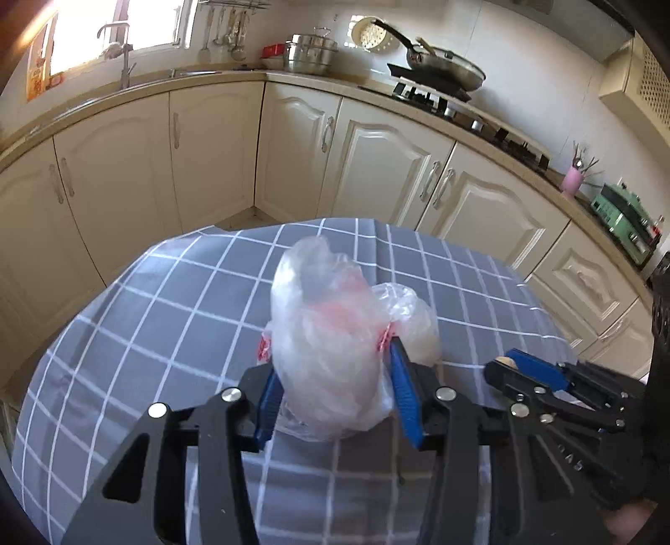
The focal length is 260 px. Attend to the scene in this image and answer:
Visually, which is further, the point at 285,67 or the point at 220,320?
the point at 285,67

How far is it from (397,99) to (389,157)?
0.203 metres

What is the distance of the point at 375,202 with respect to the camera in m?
0.883

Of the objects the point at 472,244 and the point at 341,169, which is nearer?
the point at 472,244

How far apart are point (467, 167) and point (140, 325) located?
786mm

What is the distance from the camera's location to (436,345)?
0.142m

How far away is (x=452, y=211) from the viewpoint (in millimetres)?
723

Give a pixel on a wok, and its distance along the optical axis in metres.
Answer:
(444, 71), 0.639 metres

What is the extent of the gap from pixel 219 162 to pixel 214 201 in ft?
0.611

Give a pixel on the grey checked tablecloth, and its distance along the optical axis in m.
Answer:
(168, 319), 0.141 m

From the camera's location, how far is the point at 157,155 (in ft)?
2.194

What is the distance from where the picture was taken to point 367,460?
4.43 inches

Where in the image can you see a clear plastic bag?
(335, 336)

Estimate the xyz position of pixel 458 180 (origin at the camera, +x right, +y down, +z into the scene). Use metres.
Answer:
(0.359, -0.295, 0.659)

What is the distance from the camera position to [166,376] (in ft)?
0.385

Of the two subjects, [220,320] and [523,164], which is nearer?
[220,320]

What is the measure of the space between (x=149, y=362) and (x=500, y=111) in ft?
4.550

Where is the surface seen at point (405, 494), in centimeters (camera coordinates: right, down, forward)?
(3.8, 11.6, 10.0)

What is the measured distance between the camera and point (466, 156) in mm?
603

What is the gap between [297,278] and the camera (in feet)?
0.401
